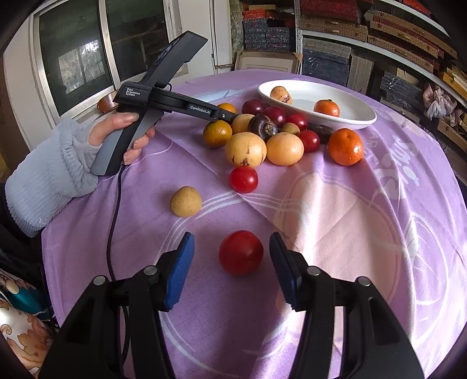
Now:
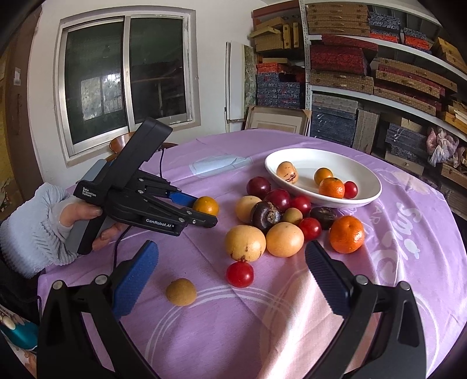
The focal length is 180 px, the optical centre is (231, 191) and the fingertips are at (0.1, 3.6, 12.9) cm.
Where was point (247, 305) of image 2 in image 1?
[255, 208]
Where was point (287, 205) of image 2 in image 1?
[283, 121]
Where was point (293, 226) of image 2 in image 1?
[292, 135]
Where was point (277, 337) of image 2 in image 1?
[293, 237]
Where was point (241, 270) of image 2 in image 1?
[245, 173]
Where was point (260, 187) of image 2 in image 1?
[255, 108]
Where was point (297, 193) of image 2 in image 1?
[293, 112]
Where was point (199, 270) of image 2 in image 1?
[202, 181]
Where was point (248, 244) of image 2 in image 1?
[250, 146]
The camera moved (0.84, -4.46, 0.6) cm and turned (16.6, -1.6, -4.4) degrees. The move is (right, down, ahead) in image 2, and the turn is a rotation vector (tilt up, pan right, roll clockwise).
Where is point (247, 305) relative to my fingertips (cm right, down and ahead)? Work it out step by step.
In image 1: (255, 208)
Lens distortion: too large to triangulate
Depth ≈ 14.7 cm
Right of the camera ≈ 1.5 cm
Down from the camera ≈ 10.9 cm
From the fingertips = (right, down, depth) − fingertips = (1.5, 10.9, 14.7) − (0.1, 3.6, 12.9) = (1.4, 7.3, 1.8) cm
Would closing now pinch that exact spot? no
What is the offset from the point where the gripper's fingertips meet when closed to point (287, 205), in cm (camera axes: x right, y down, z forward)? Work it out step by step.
In image 1: (283, 121)
Lens distortion: too large to triangulate
Depth ≈ 24.9 cm
Right of the camera ≈ 8.0 cm
Down from the camera ≈ 2.0 cm
From the fingertips = (right, down, depth) − fingertips = (8.0, 2.0, 24.9) − (0.1, 3.6, 12.9) = (7.9, -1.6, 12.0) cm
Would closing now pinch that exact spot? no
